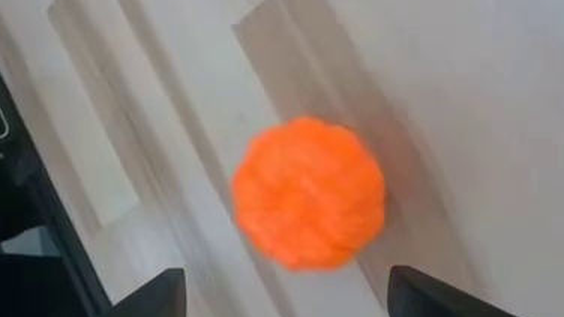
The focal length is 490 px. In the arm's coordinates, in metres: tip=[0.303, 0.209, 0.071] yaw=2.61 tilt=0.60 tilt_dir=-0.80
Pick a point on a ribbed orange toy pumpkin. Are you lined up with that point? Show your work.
Ribbed orange toy pumpkin: pixel (308, 178)
Going straight down, the gripper lands at: (369, 231)
Error right in the image ≈ -0.019 m
Error up in the image ≈ 0.016 m
Image right, in the arm's axes = (cos(yaw), sin(yaw)) = (cos(2.61), sin(2.61)) = (-0.862, 0.507)
Image up, in the arm's axes = (-sin(yaw), cos(yaw)) = (-0.507, -0.862)
Move = error right × image right + error up × image up = -0.019 × (-0.862, 0.507) + 0.016 × (-0.507, -0.862) = (0.008, -0.023) m
Goal = tip + move = (0.303, 0.209) + (0.008, -0.023) = (0.311, 0.186) m
Distance to move = √(0.008² + (-0.023)²) = 0.024 m
Lined up (within 0.02 m)? 0.024 ≥ 0.02, so no
